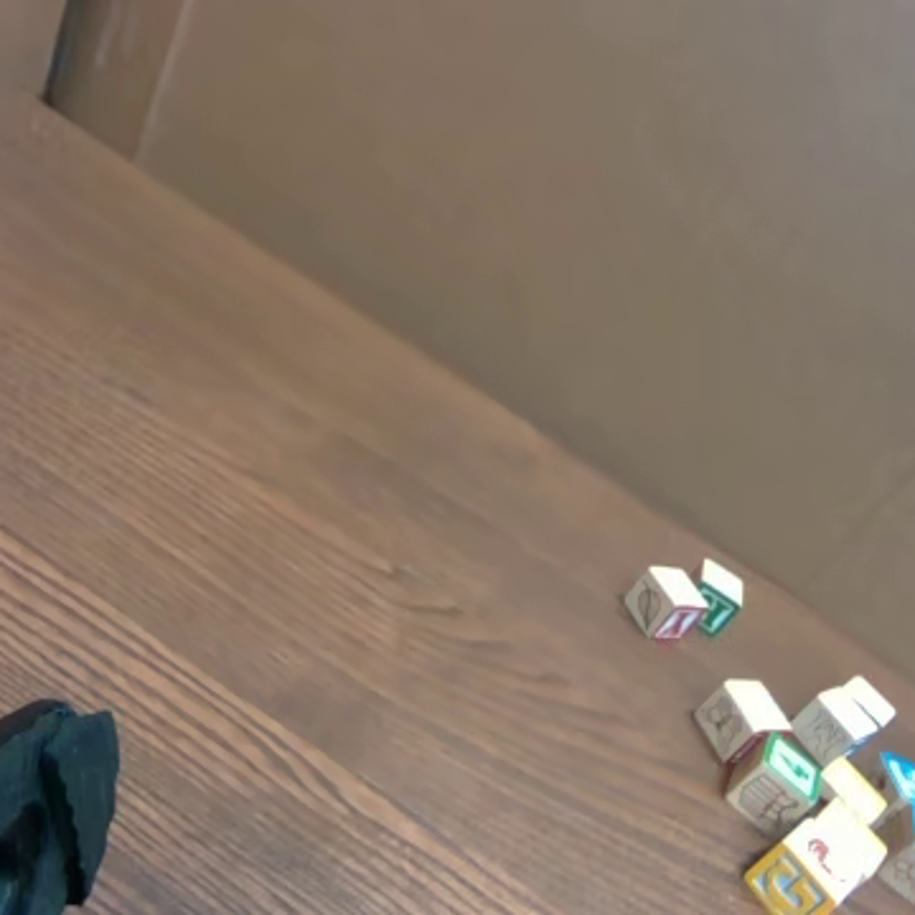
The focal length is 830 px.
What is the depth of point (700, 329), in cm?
59.4
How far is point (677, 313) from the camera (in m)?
0.596
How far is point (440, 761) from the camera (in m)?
0.323
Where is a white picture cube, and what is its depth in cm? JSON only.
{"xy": [740, 712], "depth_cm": 41.2}
